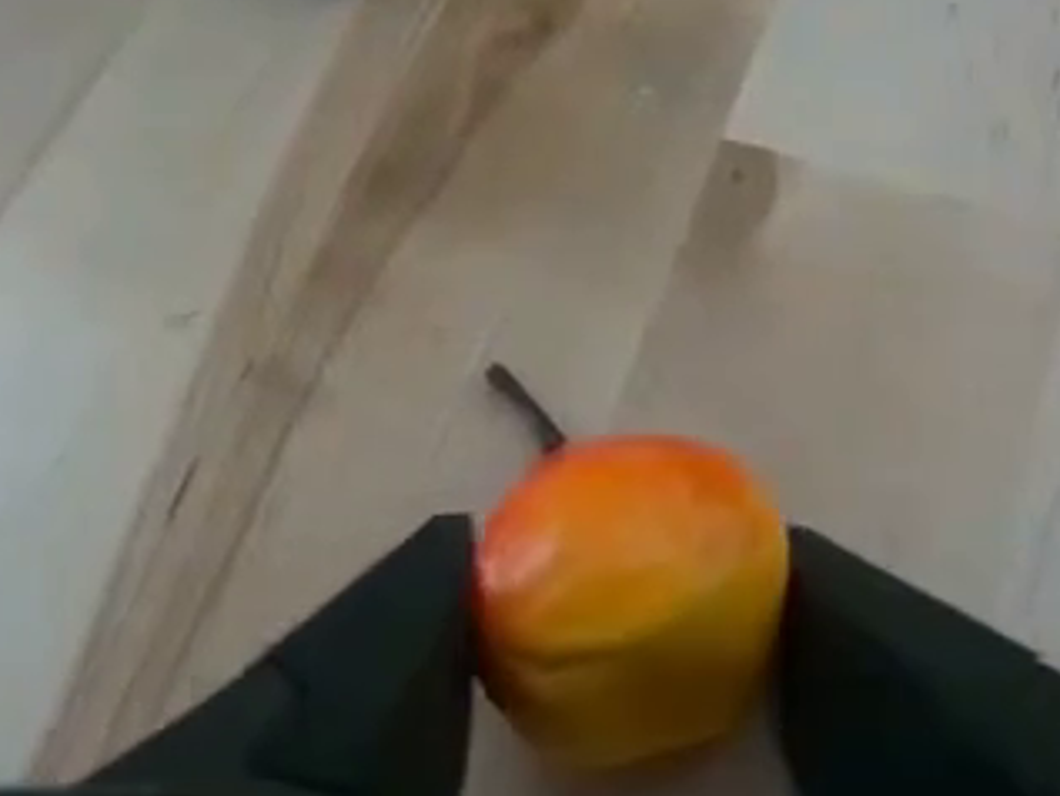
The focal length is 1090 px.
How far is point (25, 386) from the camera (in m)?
0.133
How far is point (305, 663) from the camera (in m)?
0.074
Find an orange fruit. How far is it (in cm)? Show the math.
Location: (633, 536)
Edge pixels: (630, 436), (630, 760)
Size in the image = 760 − 436 = 324 px
Physical size ≈ 2.8 cm
Distance from the camera = focal length × physical size / size in the image = 1090 × 2.8 / 324 = 9.4 cm
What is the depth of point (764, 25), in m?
0.142
